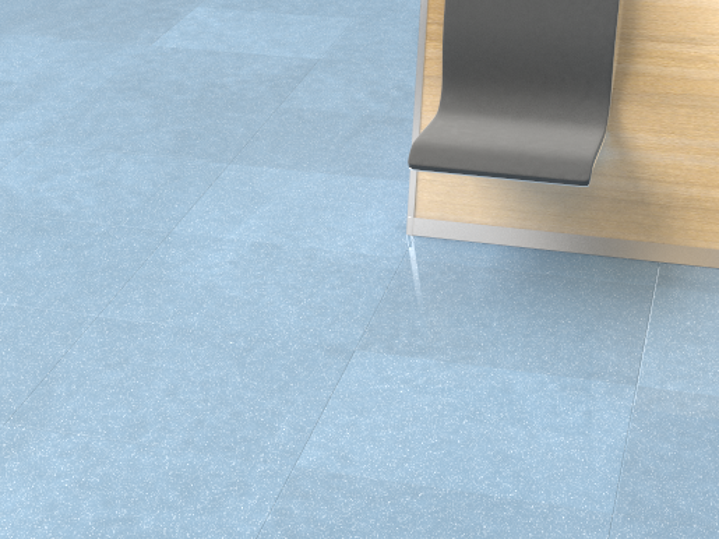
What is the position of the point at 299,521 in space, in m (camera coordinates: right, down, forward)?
(-0.13, 0.55, 2.70)

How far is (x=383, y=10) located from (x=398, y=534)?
11.1ft

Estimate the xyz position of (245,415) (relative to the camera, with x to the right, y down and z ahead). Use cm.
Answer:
(-28, 36, 304)

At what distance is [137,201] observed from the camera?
405 centimetres

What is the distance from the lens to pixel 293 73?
16.3 feet

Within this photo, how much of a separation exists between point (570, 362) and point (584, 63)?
0.89 metres

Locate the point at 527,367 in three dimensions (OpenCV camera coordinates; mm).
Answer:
(431, 253, 3154)

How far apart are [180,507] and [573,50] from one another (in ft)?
5.52

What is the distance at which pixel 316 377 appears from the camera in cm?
316

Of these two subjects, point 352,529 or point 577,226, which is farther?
point 577,226

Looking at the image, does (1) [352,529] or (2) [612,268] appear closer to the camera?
(1) [352,529]

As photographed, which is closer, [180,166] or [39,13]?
[180,166]

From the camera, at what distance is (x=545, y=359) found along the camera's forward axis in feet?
10.4

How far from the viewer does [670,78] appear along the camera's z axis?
349 centimetres

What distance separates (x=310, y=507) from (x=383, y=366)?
1.84 feet

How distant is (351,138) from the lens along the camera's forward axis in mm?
4406

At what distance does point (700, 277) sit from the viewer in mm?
3499

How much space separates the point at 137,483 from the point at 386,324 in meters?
0.85

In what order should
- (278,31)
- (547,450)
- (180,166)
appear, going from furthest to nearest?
(278,31) > (180,166) > (547,450)

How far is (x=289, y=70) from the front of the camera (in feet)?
16.3

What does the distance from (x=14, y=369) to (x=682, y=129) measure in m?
1.94

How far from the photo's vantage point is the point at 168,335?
3365 millimetres

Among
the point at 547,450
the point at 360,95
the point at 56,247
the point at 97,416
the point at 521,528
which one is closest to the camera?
the point at 521,528
